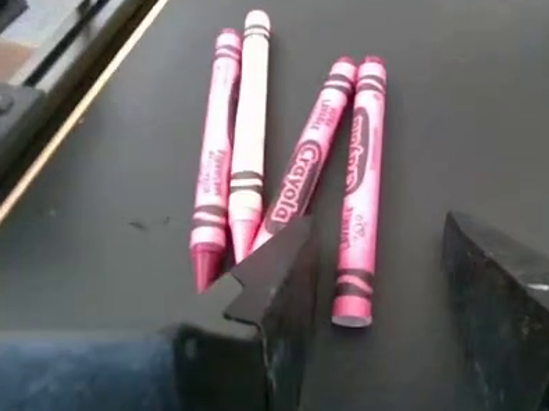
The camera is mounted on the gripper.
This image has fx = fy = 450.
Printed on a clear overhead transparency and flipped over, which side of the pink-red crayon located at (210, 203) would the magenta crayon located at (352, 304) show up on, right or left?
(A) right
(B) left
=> B
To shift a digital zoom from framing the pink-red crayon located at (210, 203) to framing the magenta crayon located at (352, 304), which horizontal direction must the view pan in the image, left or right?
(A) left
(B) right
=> B
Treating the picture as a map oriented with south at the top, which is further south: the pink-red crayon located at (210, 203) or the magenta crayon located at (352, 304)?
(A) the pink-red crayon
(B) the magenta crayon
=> A
